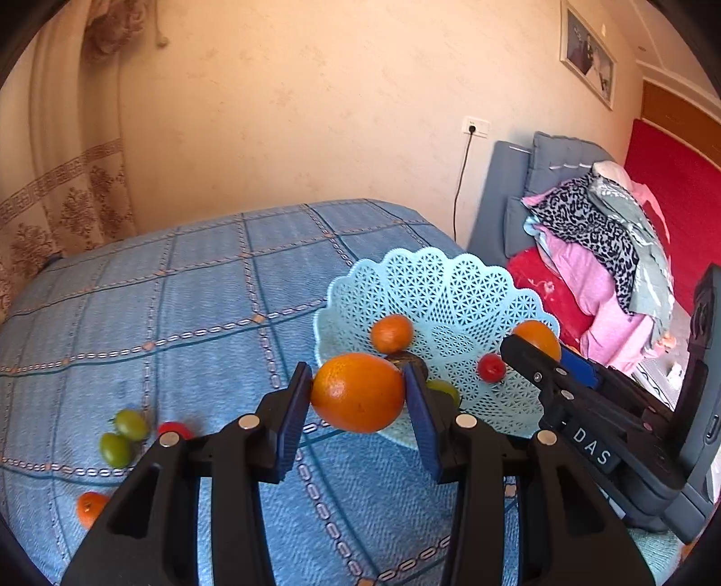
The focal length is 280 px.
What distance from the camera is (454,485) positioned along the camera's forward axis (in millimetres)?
162

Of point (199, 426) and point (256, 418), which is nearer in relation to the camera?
point (256, 418)

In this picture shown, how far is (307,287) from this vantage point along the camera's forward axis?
317 mm

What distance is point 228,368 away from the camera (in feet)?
0.746

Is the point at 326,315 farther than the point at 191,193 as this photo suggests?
No

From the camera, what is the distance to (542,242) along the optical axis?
3.768 feet

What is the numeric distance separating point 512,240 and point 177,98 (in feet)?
5.398

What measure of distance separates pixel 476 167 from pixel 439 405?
1519 mm

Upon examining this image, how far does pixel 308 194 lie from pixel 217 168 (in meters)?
0.391

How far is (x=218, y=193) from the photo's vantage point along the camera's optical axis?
0.921 meters

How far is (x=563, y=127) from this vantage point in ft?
4.129

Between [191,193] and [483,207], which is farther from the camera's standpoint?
[483,207]

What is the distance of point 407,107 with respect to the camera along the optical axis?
3.149ft

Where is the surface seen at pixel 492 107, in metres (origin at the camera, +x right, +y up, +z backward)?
(0.703, 0.989, -1.057)

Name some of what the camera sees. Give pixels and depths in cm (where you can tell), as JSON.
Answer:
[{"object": "light blue lattice basket", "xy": [451, 289], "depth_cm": 29.1}, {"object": "red tomato", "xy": [491, 368], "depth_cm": 21.6}, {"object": "bedspread", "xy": [180, 307], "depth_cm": 27.0}, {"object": "dark fruit", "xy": [408, 359]}, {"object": "small orange", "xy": [90, 507]}, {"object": "green fruit", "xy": [446, 391]}]

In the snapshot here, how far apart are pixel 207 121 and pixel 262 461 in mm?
1072

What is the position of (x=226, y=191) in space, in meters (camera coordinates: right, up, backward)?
(-0.506, 0.412, -0.930)

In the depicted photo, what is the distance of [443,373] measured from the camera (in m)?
0.235
